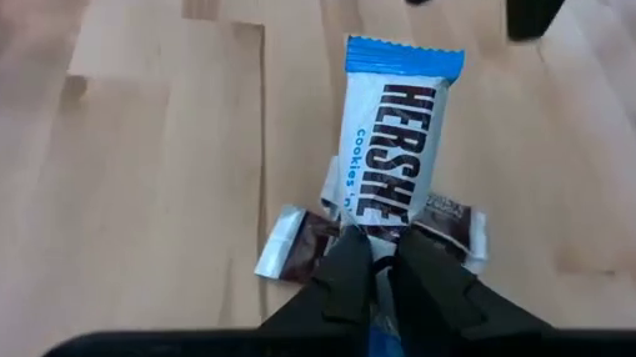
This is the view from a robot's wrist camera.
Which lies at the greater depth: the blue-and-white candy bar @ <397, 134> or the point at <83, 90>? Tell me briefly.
The point at <83, 90>.
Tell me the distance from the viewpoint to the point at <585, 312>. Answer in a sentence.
Its depth is about 0.17 m.
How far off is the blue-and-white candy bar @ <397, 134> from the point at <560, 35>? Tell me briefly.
0.23 m or so.
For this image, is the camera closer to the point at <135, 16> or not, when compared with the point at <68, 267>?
no
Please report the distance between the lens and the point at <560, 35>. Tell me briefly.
About 0.26 m from the camera.
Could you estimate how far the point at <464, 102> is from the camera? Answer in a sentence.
It's 0.22 m away.
